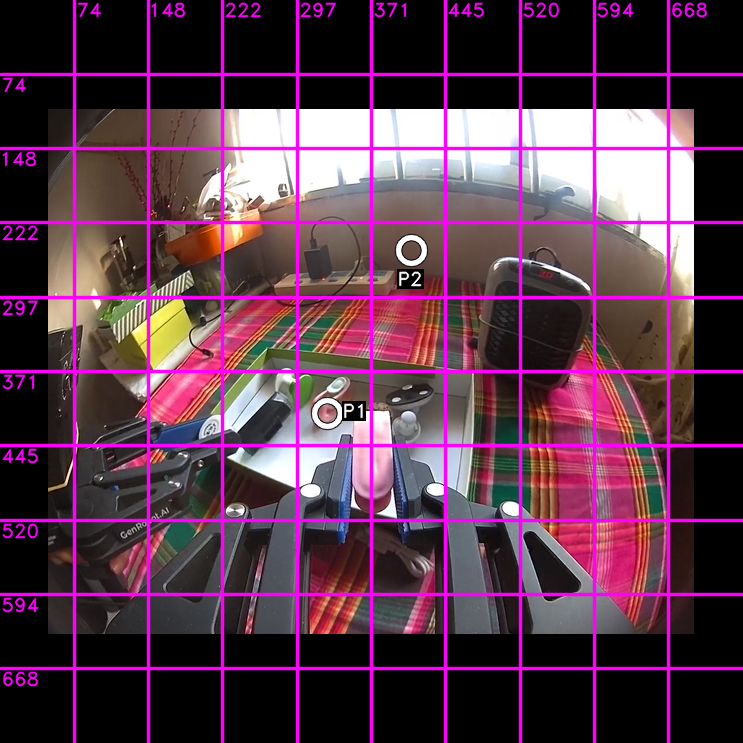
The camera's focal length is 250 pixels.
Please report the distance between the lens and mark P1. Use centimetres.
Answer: Its depth is about 24.2 cm.
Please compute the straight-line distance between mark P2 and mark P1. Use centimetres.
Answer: My estimate is 41.2 cm.
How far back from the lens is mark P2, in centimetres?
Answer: 47.9 cm, roughly.
